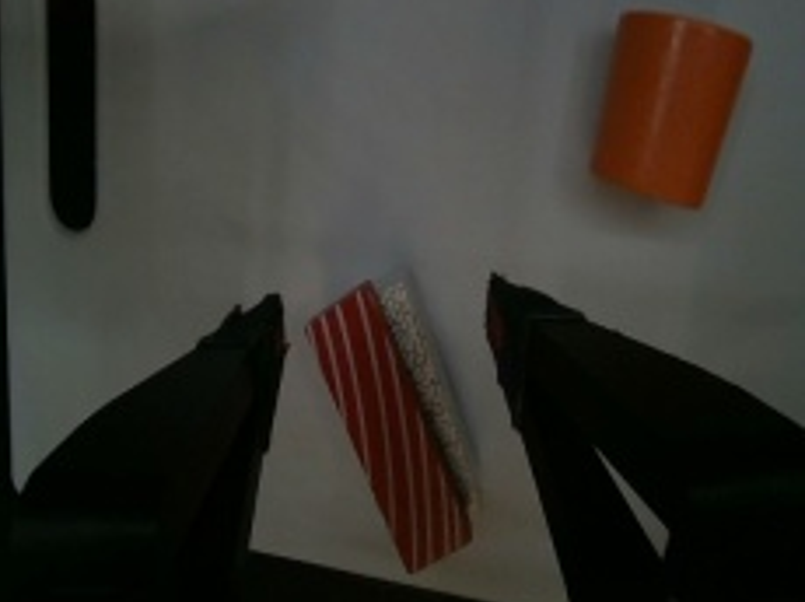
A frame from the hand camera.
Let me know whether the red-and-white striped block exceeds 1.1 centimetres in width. Yes.
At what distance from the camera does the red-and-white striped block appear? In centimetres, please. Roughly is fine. 20 centimetres.
